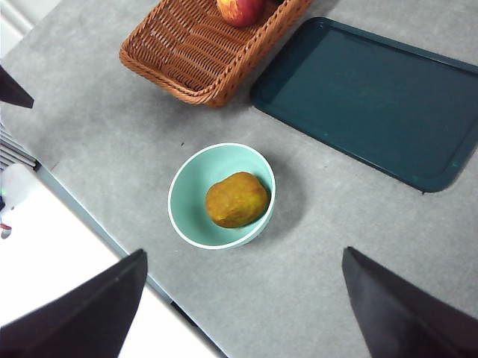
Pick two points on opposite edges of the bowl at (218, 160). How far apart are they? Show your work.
Physical size ~ 11.6 cm
Edge pixels: (168, 196), (274, 196)
Size in pixels = 274 - 168 = 106 px
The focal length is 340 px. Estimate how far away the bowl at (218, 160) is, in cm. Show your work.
Distance = focal length * physical size / size in pixels = 340 * 11.6 / 106 = 37.2 cm
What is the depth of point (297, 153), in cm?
41.0
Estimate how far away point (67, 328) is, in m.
0.08
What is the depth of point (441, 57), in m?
0.40
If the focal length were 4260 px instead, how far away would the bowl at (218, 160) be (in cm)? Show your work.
Distance = focal length * physical size / size in pixels = 4260 * 11.6 / 106 = 466.2 cm
